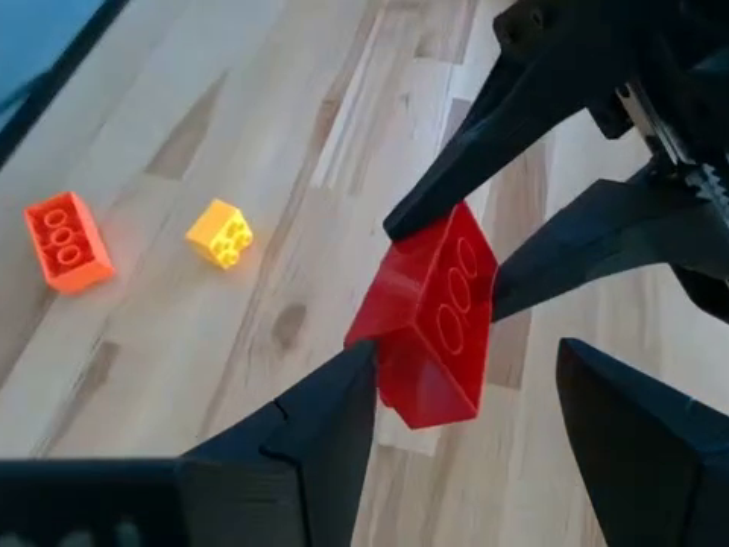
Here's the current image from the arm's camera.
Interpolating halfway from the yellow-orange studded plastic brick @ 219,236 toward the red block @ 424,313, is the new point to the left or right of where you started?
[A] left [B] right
B
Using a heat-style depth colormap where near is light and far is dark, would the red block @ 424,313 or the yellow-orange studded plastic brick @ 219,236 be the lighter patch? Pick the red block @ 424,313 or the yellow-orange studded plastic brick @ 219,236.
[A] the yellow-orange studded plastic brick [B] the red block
B
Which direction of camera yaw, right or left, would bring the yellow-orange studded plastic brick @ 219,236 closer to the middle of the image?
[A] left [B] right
A
